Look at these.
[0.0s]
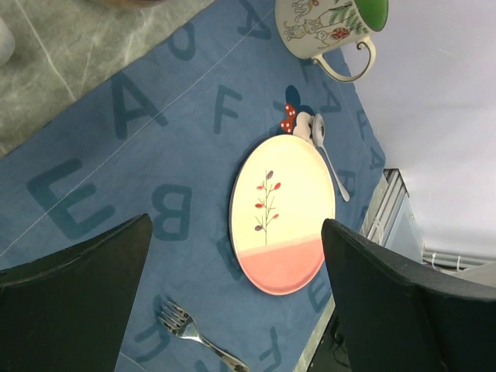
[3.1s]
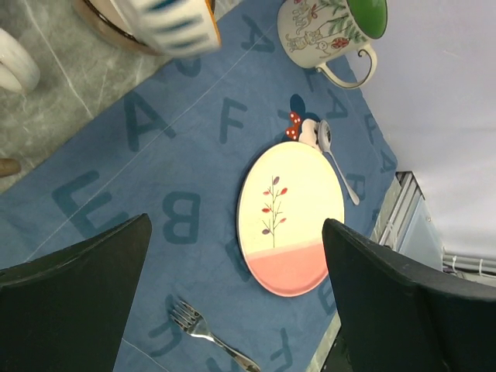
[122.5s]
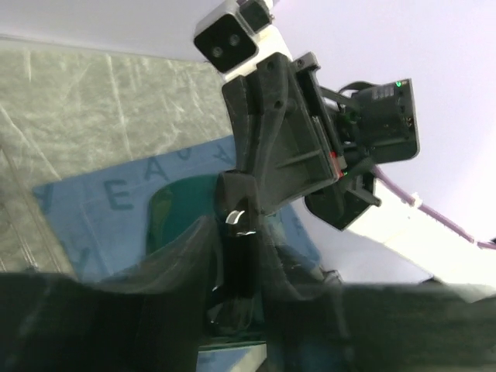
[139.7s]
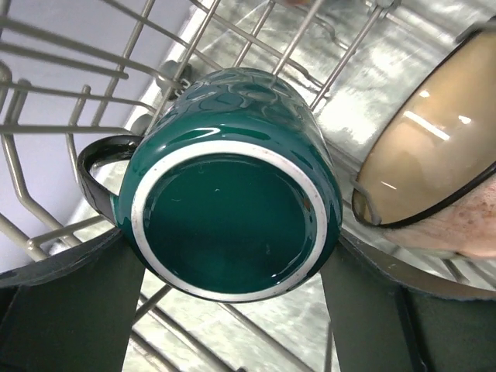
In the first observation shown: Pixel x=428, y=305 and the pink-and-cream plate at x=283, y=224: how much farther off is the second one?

342 millimetres

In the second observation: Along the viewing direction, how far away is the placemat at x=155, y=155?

306 millimetres

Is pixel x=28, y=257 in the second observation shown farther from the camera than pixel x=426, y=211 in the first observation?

nope

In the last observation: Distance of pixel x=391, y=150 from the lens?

198 millimetres

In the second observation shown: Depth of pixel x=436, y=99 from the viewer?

517 millimetres

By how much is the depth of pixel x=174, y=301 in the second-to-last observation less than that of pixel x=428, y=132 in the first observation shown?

495 millimetres

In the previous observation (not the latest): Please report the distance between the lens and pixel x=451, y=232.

338 millimetres

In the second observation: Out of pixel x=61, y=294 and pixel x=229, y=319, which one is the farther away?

pixel x=229, y=319

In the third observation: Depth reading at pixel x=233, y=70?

256 millimetres

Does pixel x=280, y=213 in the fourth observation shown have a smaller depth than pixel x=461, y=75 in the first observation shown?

yep

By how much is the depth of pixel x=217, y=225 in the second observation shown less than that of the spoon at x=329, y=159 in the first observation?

139 millimetres

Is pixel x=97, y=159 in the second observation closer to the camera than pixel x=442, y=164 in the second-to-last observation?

yep

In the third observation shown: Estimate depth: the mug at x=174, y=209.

169 millimetres

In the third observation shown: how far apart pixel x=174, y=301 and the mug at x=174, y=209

100 millimetres

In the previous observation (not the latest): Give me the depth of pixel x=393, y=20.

631 millimetres

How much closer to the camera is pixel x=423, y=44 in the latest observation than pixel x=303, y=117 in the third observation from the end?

227 millimetres

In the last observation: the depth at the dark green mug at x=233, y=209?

102 millimetres

